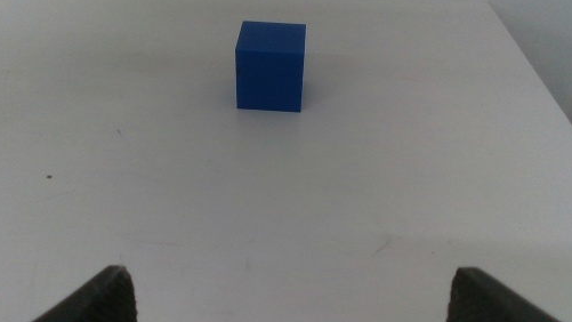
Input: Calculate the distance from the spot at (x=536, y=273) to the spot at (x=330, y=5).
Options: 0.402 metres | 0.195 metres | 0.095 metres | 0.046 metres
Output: 0.402 metres
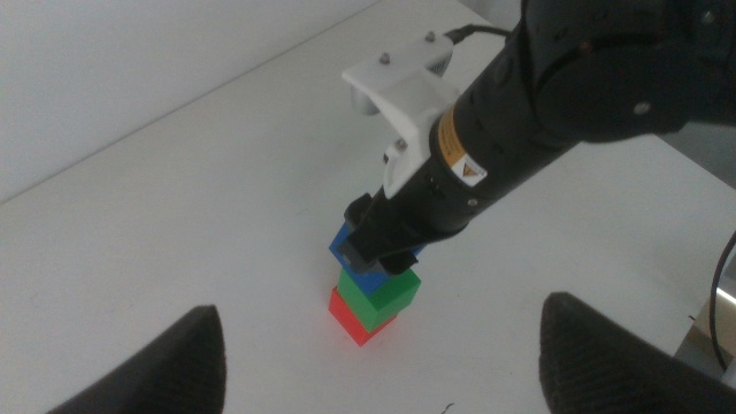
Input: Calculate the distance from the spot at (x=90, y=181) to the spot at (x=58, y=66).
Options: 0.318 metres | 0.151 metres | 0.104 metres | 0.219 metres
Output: 0.151 metres
